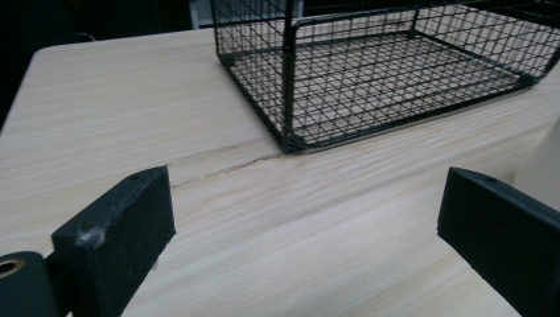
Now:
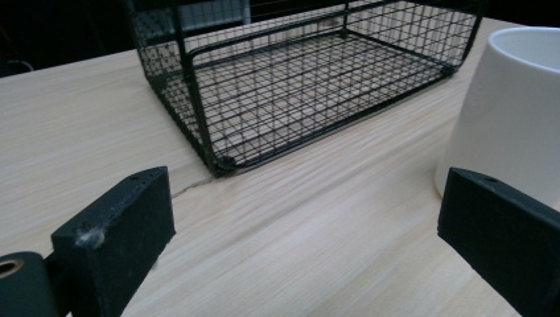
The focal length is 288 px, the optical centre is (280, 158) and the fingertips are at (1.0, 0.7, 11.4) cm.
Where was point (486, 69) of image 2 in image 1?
out of view
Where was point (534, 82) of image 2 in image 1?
out of view
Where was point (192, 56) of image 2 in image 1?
[297, 27]
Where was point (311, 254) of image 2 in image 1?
[380, 238]
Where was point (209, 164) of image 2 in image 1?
[283, 139]
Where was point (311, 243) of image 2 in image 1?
[380, 228]
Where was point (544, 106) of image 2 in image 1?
out of view
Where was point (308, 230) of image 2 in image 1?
[377, 215]
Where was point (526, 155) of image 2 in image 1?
out of view
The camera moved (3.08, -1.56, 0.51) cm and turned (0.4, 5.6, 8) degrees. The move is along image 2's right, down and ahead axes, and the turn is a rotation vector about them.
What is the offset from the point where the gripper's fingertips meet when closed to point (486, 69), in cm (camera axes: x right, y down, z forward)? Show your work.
Same point in image 1: out of view, so can't triangulate
Depth by eye: about 14.5 cm
Right of the camera: about 10.5 cm
Down from the camera: about -4.6 cm
From the fingertips = (right, down, depth) - fingertips = (10.5, -4.6, 14.5) - (1.0, 0.7, 11.4) = (9.5, -5.3, 3.1) cm
Between the fingers? no
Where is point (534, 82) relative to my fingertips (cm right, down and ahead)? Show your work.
Same point in image 1: out of view, so can't triangulate
Depth by eye: about 12.5 cm
Right of the camera: about 11.2 cm
Down from the camera: about -3.4 cm
From the fingertips = (right, down, depth) - fingertips = (11.2, -3.4, 12.5) - (1.0, 0.7, 11.4) = (10.2, -4.1, 1.1) cm
Between the fingers? no
